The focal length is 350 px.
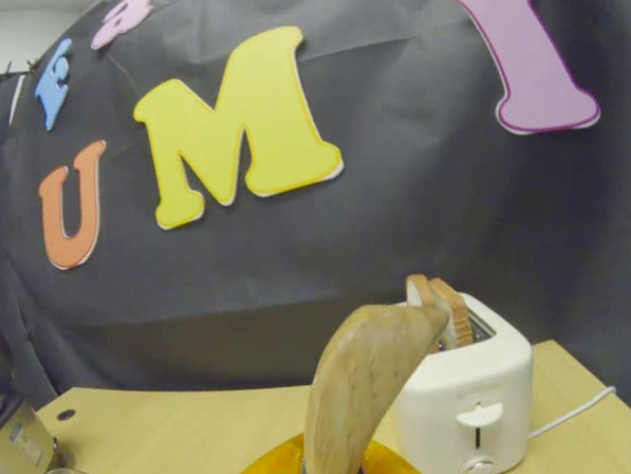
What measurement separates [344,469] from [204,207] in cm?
51.8

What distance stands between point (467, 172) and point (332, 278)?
24.1cm

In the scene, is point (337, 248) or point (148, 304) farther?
point (148, 304)

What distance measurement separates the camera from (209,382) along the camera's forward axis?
1.924ft

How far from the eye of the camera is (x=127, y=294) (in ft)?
2.034

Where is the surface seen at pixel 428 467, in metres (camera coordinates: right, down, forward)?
(0.100, 0.220, 0.227)

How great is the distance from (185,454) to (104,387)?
0.518m

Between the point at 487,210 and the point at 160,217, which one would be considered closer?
the point at 487,210

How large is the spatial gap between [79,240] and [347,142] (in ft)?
2.082

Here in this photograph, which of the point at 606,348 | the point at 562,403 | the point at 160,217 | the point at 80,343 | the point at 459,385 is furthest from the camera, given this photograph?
the point at 80,343

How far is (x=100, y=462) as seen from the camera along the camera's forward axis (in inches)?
13.89

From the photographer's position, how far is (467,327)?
0.974 ft

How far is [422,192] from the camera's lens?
1.380ft

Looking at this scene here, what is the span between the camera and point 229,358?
1.834 feet

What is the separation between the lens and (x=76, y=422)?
501 millimetres

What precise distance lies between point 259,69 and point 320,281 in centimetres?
38.5

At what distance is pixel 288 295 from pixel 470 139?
0.351m

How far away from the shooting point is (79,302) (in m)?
0.681

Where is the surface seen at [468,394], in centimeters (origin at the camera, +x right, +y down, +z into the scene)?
(11.2, 12.3, 20.8)

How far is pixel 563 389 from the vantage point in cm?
31.2

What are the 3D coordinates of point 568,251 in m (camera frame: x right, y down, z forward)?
(0.337, 0.002, 0.381)

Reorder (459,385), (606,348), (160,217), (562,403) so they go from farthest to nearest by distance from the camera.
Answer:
(160,217), (606,348), (562,403), (459,385)

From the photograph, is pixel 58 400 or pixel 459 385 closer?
pixel 459 385
